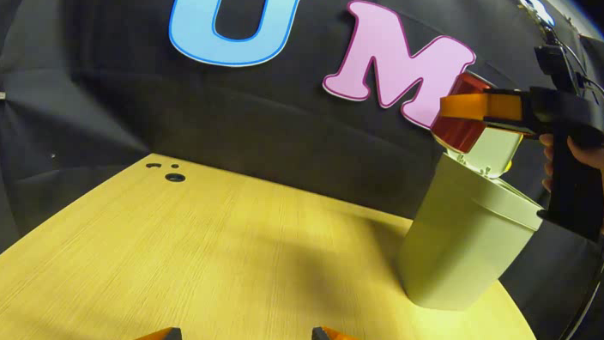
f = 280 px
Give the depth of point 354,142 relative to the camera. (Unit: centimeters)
71.8 centimeters
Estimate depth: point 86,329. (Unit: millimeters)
189 millimeters
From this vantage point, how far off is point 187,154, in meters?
0.734 meters
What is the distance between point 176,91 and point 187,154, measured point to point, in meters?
0.210 meters
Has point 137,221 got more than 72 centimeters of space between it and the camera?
Nope
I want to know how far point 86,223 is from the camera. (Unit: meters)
0.370 meters
